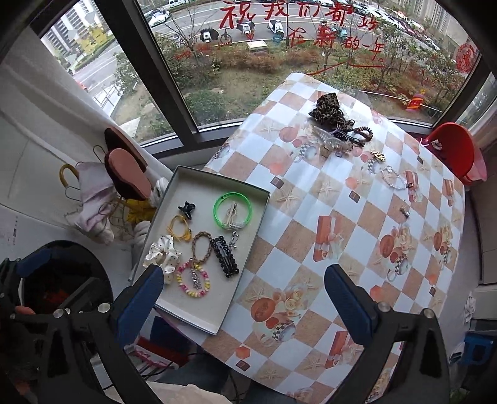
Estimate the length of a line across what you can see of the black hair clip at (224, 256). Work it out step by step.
True span ≈ 8.1 cm
Edge pixels: (215, 237), (234, 274)
Apparent span = √((234 - 215)² + (274 - 237)²) = 42 px
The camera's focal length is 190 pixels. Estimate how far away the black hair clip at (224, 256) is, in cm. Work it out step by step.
Distance from the camera = focal length · true span / apparent span = 190 · 8.1 / 42 = 36.6 cm
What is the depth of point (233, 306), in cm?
34.4
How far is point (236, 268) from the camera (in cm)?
35.2
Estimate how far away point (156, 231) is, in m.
0.390
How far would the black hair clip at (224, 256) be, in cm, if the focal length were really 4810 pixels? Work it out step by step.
Distance from the camera = focal length · true span / apparent span = 4810 · 8.1 / 42 = 927.6 cm
